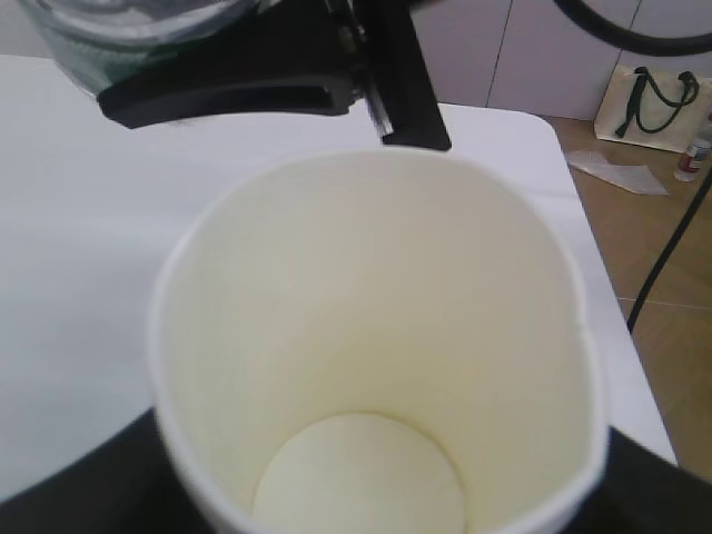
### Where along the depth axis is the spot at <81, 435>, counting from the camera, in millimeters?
229

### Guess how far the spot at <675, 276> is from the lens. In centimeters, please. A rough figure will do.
146

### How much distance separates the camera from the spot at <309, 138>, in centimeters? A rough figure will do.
43

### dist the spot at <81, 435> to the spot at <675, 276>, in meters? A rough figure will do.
1.56

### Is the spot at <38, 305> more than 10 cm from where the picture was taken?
yes

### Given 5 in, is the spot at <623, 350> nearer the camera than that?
no

